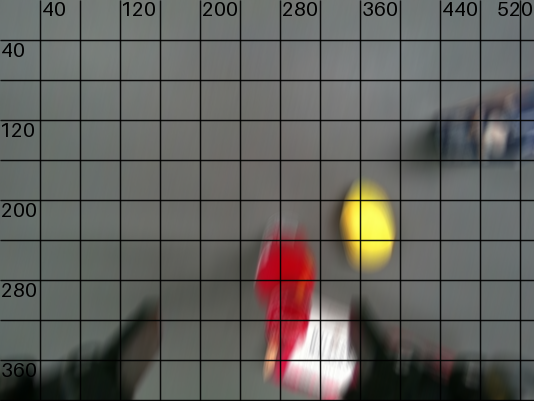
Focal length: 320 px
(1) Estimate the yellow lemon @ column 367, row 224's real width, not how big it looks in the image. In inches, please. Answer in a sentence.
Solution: It measures about 2.0 inches.
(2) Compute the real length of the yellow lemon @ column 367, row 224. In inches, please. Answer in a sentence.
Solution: That's around 3.3 inches.
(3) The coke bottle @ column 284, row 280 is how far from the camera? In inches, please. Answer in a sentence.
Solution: The coke bottle @ column 284, row 280 sits about 9.8 inches away.
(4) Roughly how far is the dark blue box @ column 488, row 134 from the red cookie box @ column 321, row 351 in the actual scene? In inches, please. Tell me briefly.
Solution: Just about 10.9 inches.
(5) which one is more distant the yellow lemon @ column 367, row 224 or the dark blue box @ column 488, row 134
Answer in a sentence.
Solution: The yellow lemon is the farther one.
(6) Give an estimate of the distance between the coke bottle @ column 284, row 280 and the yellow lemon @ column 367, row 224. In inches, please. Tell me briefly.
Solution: Approximately 5.2 inches.
